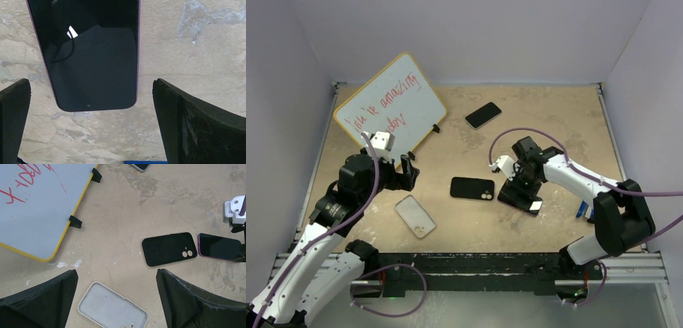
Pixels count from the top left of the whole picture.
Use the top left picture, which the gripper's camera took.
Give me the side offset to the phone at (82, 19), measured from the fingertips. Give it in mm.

left by 6 mm

